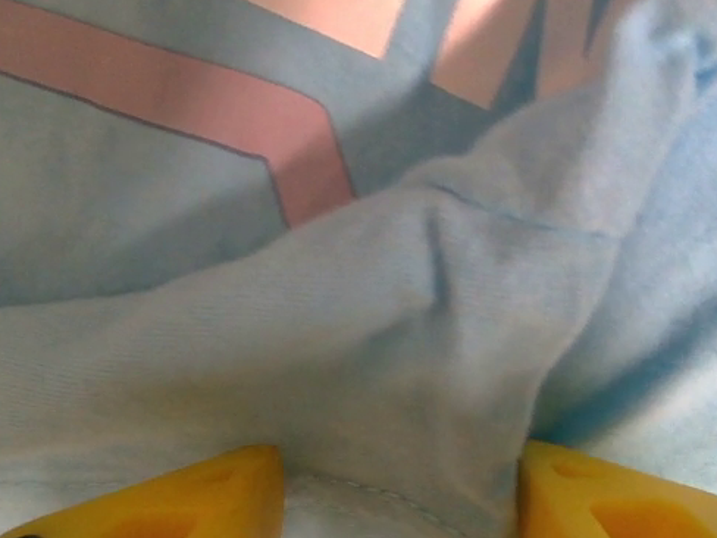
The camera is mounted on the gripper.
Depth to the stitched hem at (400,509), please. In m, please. 0.095 m.
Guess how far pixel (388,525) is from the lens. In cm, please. 9.7 cm.
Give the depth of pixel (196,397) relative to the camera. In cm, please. 9.1 cm.
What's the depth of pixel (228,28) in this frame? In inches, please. 3.4 in.
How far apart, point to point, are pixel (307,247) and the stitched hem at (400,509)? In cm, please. 4.6 cm.
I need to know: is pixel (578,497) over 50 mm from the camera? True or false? True.
